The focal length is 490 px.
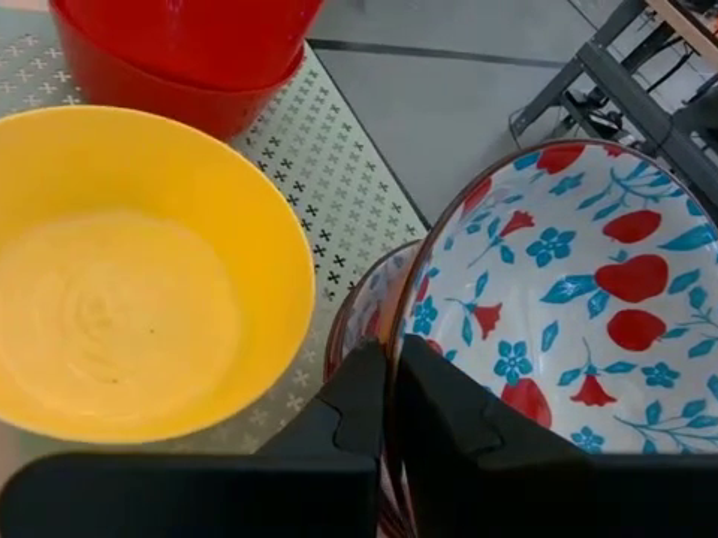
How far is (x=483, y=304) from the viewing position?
15.5 cm

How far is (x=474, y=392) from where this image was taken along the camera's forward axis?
0.08 metres

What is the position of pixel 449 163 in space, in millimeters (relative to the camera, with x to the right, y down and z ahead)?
(407, -477, 2222)

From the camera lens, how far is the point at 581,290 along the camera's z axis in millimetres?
165

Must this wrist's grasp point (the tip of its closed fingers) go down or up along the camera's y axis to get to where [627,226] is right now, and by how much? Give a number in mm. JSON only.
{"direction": "up", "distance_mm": 33}

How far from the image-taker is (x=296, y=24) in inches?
8.02

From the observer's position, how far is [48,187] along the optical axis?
0.541 ft

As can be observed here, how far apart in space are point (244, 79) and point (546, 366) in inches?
6.41

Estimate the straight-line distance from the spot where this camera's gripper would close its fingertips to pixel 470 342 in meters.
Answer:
0.05

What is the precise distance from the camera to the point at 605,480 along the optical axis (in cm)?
3.6

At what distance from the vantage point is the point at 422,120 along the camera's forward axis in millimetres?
2310

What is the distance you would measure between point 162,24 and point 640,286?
19.3cm

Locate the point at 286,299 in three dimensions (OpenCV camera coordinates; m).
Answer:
(-0.026, 0.011, 0.172)

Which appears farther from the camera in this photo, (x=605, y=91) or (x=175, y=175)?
(x=605, y=91)

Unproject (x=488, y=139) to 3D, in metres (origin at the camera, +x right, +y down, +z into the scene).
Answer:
(0.653, -0.656, 2.494)

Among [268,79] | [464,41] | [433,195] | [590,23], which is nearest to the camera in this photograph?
[268,79]

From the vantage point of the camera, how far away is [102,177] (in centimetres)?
17.7

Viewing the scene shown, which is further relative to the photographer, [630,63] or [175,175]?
[630,63]

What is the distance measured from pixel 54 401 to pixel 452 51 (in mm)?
3074

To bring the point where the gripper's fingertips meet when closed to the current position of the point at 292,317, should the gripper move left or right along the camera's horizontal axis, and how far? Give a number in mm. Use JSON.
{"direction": "left", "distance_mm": 28}

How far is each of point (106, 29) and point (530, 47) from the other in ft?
12.39

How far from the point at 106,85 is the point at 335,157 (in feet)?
0.42

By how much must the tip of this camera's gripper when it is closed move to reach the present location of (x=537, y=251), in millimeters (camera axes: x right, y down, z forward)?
(52, -25, 49)

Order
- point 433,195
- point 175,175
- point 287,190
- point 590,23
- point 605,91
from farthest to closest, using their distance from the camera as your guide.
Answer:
1. point 590,23
2. point 605,91
3. point 433,195
4. point 287,190
5. point 175,175

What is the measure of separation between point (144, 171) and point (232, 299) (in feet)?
0.20

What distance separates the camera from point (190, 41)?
185 mm

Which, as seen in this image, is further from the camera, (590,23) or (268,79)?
(590,23)
